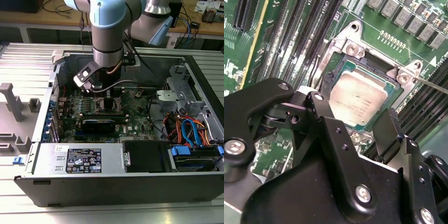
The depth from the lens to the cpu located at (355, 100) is 15.4 cm.
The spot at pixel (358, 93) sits 15.0 cm from the camera.
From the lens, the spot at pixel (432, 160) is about 11.1 cm away.
